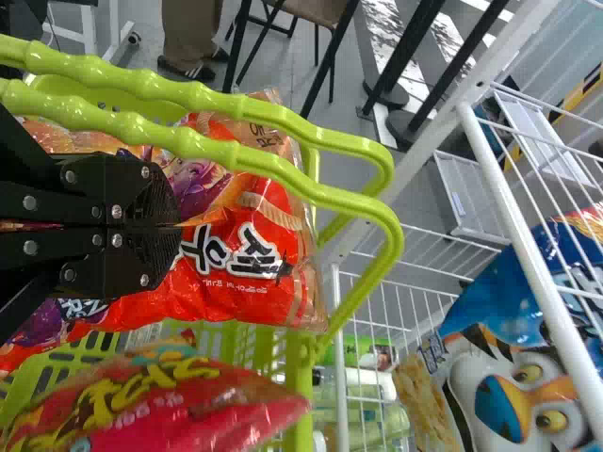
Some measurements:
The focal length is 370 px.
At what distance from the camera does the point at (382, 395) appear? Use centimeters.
63.6
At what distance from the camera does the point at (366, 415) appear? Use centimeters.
61.2
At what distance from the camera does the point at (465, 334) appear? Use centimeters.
38.2
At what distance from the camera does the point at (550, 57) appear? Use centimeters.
183.1
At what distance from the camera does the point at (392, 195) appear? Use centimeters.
41.0
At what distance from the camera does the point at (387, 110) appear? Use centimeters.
222.7
